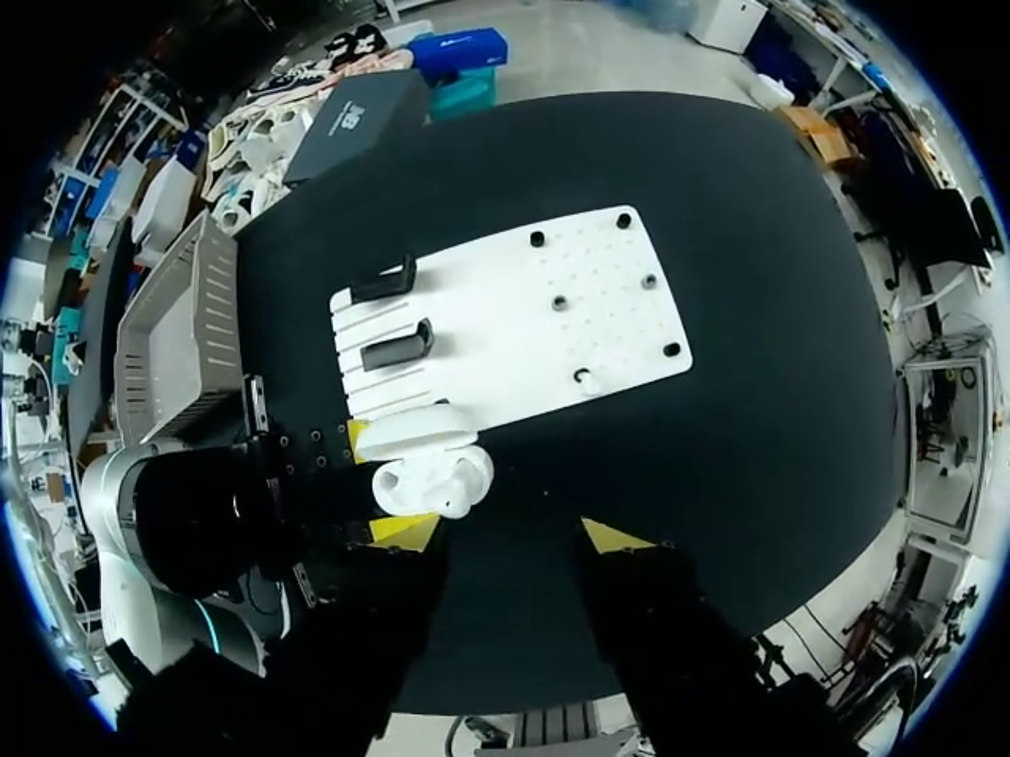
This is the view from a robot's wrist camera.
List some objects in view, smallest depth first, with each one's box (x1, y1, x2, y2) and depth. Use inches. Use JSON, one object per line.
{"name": "black plastic part", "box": [361, 319, 434, 372], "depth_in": 9.6}
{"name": "black plastic part", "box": [350, 255, 417, 304], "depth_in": 10.0}
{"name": "white pegboard", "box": [331, 207, 693, 431], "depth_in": 10.3}

